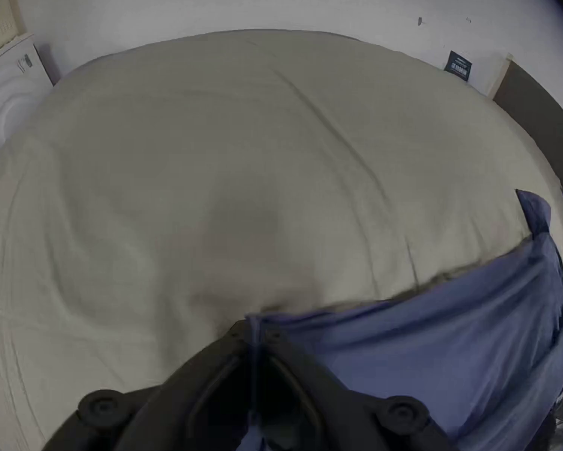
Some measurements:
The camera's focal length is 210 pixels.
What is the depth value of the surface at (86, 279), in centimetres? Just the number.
11.2
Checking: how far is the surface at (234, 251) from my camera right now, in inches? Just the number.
5.2
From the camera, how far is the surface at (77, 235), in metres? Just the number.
0.125
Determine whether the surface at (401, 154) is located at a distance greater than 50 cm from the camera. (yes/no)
No.
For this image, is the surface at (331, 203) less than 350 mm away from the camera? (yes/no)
Yes.
